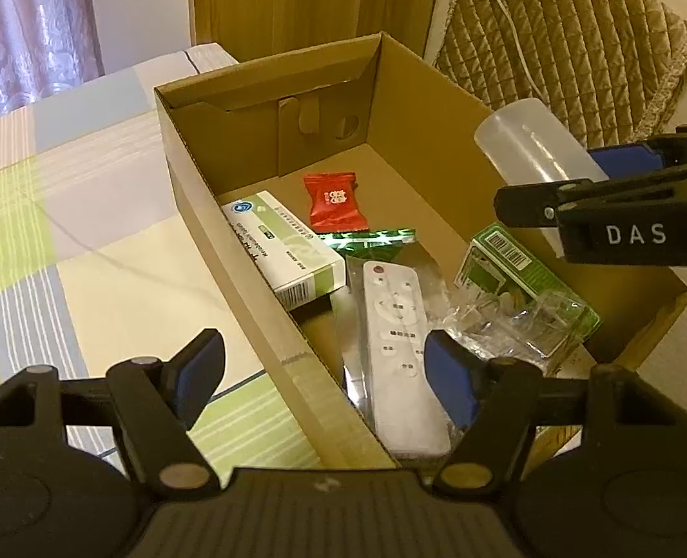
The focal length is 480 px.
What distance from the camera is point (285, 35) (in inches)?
26.57

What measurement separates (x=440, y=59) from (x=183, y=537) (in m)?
0.868

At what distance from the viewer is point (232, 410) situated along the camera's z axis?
0.314 meters

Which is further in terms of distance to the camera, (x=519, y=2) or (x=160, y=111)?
(x=519, y=2)

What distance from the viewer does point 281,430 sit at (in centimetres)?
30.9

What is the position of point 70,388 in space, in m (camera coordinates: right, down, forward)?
(-0.055, 0.024, 0.086)

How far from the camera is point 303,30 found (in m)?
0.688

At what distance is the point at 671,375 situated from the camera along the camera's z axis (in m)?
0.772

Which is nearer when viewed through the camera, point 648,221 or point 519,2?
point 648,221

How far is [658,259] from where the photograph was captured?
4.62 inches

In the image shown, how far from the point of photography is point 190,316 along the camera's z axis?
0.351 m

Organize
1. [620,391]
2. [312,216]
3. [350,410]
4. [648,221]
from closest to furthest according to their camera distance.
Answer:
1. [620,391]
2. [648,221]
3. [350,410]
4. [312,216]

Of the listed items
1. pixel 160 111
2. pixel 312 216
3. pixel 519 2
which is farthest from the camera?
pixel 519 2

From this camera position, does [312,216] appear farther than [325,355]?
Yes

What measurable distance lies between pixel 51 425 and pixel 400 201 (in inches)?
15.77

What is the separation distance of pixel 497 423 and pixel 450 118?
1.088 feet

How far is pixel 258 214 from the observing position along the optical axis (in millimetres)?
371

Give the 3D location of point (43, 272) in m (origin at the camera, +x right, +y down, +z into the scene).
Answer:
(-0.254, 0.001, 0.354)

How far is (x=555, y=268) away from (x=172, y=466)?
0.326 meters

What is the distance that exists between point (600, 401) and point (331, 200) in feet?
1.154

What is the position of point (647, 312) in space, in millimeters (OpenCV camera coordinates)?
(200, 28, 272)

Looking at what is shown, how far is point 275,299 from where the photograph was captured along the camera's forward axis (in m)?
0.218

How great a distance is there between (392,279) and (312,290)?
54 mm
